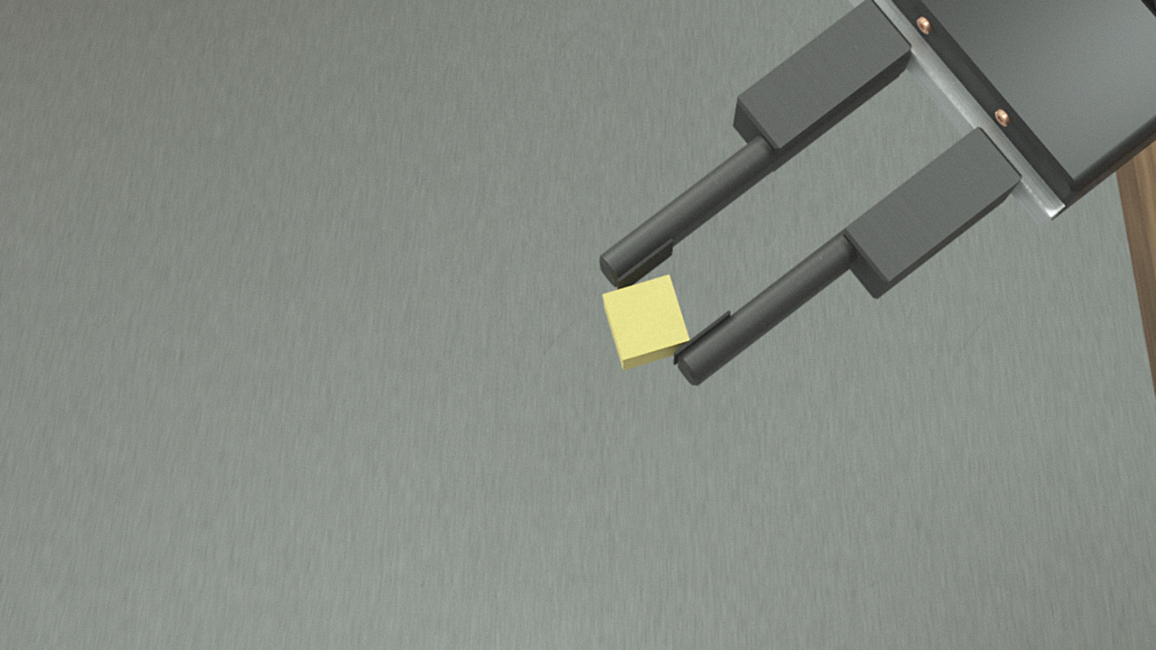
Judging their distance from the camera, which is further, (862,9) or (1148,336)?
(1148,336)

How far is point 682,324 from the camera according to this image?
0.51 metres

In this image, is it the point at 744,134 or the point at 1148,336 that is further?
the point at 1148,336

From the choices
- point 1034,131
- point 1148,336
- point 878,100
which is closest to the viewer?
point 1034,131

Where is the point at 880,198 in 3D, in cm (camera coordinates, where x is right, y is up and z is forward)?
(28.9, 12.2, 177.3)

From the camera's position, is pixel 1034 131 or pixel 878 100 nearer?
pixel 1034 131

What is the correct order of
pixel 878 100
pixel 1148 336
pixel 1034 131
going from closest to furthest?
1. pixel 1034 131
2. pixel 1148 336
3. pixel 878 100

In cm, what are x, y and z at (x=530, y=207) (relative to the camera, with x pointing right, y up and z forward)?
(-4.6, 11.4, 179.2)

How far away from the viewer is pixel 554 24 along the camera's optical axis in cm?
192.9

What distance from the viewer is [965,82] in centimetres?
52.1

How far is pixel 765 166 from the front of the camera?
1.708ft

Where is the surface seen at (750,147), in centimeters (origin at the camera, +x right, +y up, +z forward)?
(4.9, 5.0, 52.0)

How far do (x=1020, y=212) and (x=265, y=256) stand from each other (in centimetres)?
72.0

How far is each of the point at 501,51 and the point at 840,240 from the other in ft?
4.69

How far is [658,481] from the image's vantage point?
1.61 metres

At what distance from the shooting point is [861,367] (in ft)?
5.46

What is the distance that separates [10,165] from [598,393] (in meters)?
0.66

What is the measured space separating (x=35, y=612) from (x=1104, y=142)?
126.3 cm

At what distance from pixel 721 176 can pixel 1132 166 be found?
213mm

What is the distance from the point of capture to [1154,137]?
1.723 feet

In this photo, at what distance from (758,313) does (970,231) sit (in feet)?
4.19

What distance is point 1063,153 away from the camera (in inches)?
19.86

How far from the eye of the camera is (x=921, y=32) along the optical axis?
52.5cm
